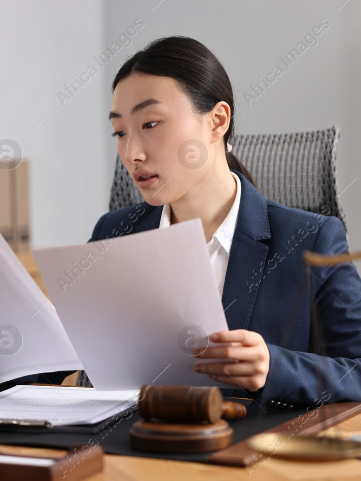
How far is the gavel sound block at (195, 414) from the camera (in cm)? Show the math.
Edge pixels: (138, 408), (246, 413)
Actual size ≈ 12.0 cm
Apparent size = sqrt((246 - 138)^2 + (413 - 408)^2) = 108 px
Focal length ≈ 730 px
Depth = focal length * actual size / apparent size = 730 * 12.0 / 108 = 81.1 cm
